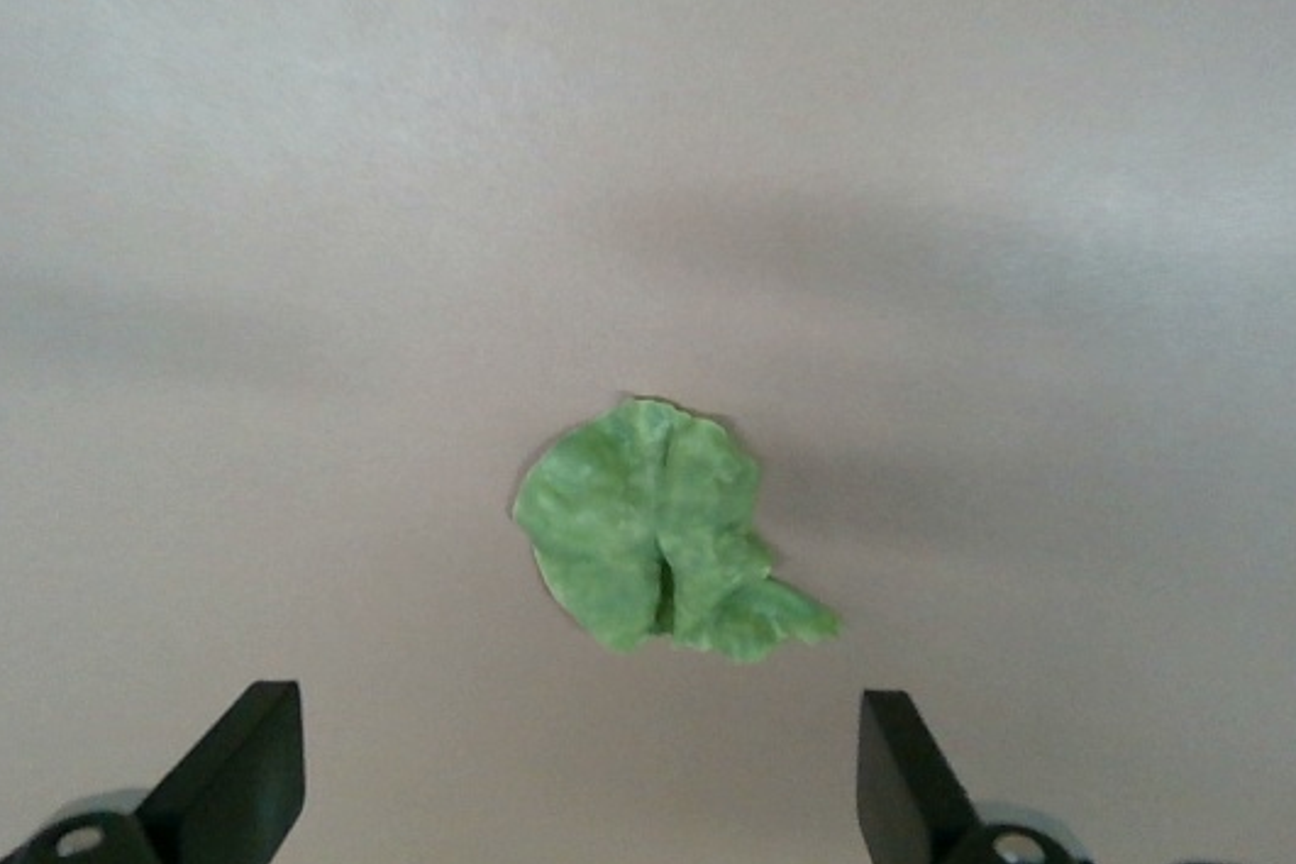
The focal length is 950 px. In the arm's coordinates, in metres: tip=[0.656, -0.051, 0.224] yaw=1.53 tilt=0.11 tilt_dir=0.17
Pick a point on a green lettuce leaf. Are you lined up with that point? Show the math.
Green lettuce leaf: pixel (638, 504)
Going straight down, the gripper lands at: (603, 430)
Gap right in the image ~ 0.013 m
Gap up in the image ~ -0.030 m
Image right, in the arm's axes = (cos(yaw), sin(yaw)) = (cos(1.53), sin(1.53)) = (0.041, 0.999)
Image up, in the arm's axes = (-sin(yaw), cos(yaw)) = (-0.999, 0.041)
Move = gap right * image right + gap up * image up = 0.013 * (0.041, 0.999) + (-0.030) * (-0.999, 0.041) = (0.031, 0.012) m
New position = tip + move = (0.656, -0.051) + (0.031, 0.012) = (0.687, -0.039) m
Distance to move = sqrt(0.031**2 + 0.012**2) = 0.033 m
Lined up (within 0.02 m)? 0.033 >= 0.02, so no
